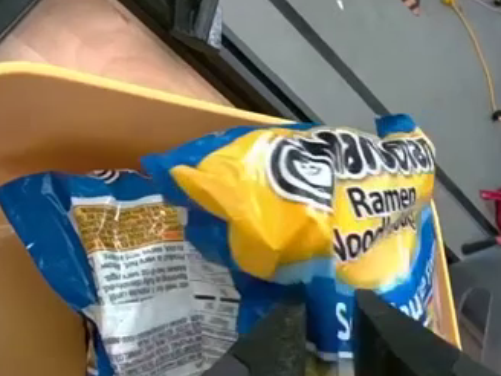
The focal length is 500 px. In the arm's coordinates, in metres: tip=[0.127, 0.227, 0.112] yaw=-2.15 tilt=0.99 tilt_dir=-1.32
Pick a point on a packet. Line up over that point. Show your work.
Packet: pixel (303, 194)
Going straight down, the gripper lands at: (89, 339)
Offset right in the image ≈ -0.013 m (as if seen from straight overhead; perspective puts the point's pixel right of the landing spot)
Offset up in the image ≈ 0.021 m
Image right, in the arm's axes = (cos(yaw), sin(yaw)) = (cos(-2.15), sin(-2.15)) = (-0.547, -0.837)
Image up, in the arm's axes = (-sin(yaw), cos(yaw)) = (0.837, -0.547)
Move = offset right · image right + offset up · image up = -0.013 · (-0.547, -0.837) + 0.021 · (0.837, -0.547) = (0.025, -0.001) m
New position = tip + move = (0.127, 0.227) + (0.025, -0.001) = (0.152, 0.226) m
Distance to move = √(0.025² + (-0.001)²) = 0.025 m
Lined up to begin with (within 0.02 m)? 0.025 ≥ 0.02, so no
